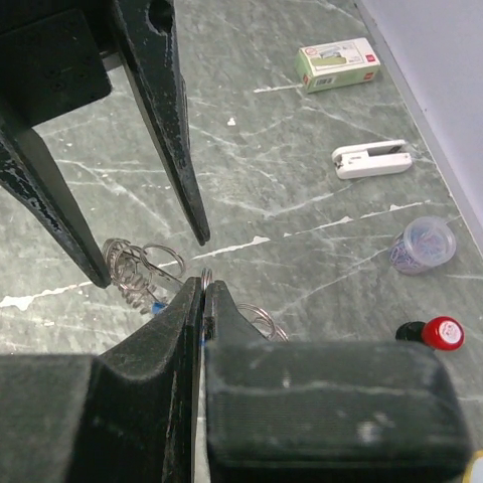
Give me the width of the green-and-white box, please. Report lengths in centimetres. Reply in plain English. It measures about 6.1 centimetres.
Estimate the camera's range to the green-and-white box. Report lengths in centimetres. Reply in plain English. Around 56.7 centimetres.
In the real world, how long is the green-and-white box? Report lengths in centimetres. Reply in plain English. around 11.7 centimetres
